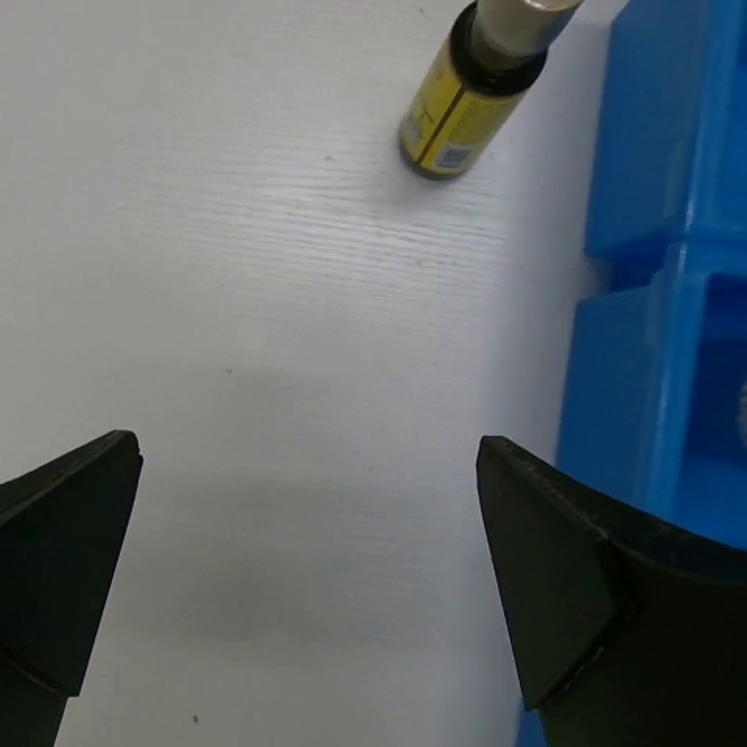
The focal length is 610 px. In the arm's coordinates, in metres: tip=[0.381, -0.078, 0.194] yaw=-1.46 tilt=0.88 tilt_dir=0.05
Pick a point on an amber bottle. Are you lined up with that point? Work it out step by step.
Amber bottle: pixel (456, 108)
Where the gripper would land if lowered vertically: (292, 408)
Error right in the image ≈ 0.063 m
Error up in the image ≈ 0.123 m
Image right, in the arm's axes = (cos(yaw), sin(yaw)) = (cos(-1.46), sin(-1.46)) = (0.111, -0.994)
Image up, in the arm's axes = (-sin(yaw), cos(yaw)) = (0.994, 0.111)
Move = error right × image right + error up × image up = 0.063 × (0.111, -0.994) + 0.123 × (0.994, 0.111) = (0.129, -0.049) m
Goal = tip + move = (0.381, -0.078) + (0.129, -0.049) = (0.510, -0.127) m
Distance to move = √(0.129² + (-0.049)²) = 0.138 m
Lined up (within 0.02 m)? 0.138 ≥ 0.02, so no
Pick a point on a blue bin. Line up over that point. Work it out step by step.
Blue bin: pixel (649, 358)
Where the gripper would land if lowered vertically: (292, 408)
Error right in the image ≈ 0.140 m
Error up in the image ≈ 0.025 m
Image right, in the arm's axes = (cos(yaw), sin(yaw)) = (cos(-1.46), sin(-1.46)) = (0.111, -0.994)
Image up, in the arm's axes = (-sin(yaw), cos(yaw)) = (0.994, 0.111)
Move = error right × image right + error up × image up = 0.140 × (0.111, -0.994) + 0.025 × (0.994, 0.111) = (0.040, -0.136) m
Goal = tip + move = (0.381, -0.078) + (0.040, -0.136) = (0.421, -0.214) m
Distance to move = √(0.040² + (-0.136)²) = 0.142 m
Lined up already (within 0.02 m)? 0.142 ≥ 0.02, so no
